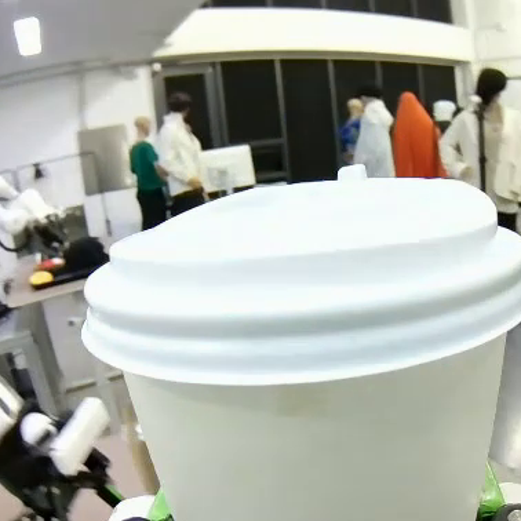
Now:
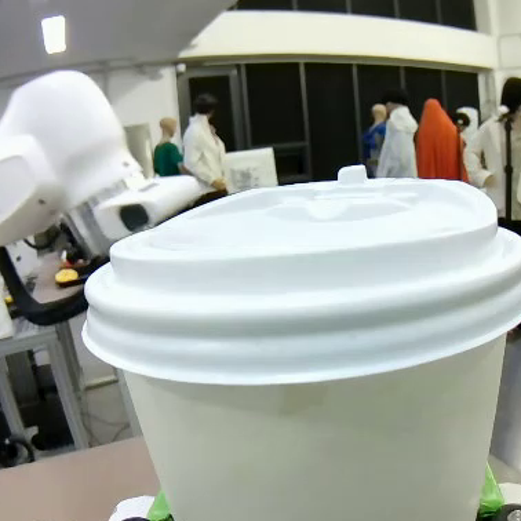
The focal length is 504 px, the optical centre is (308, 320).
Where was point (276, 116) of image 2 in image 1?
[252, 113]
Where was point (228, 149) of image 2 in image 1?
[204, 147]
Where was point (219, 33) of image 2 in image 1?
[193, 31]
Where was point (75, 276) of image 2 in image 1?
[49, 278]
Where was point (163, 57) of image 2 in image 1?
[137, 56]
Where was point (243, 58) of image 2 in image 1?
[218, 56]
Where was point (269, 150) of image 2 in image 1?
[246, 148]
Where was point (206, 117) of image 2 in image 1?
[181, 116]
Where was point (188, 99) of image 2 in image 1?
[163, 98]
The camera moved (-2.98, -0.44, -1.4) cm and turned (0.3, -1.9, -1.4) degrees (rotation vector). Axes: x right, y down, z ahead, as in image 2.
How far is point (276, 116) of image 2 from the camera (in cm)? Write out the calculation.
In image 1: (252, 113)
Lens distortion: too large to triangulate
Estimated depth ≈ 605.7 cm
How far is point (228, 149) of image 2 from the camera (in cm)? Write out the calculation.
In image 1: (204, 147)
Lens distortion: too large to triangulate
Estimated depth ≈ 598.2 cm
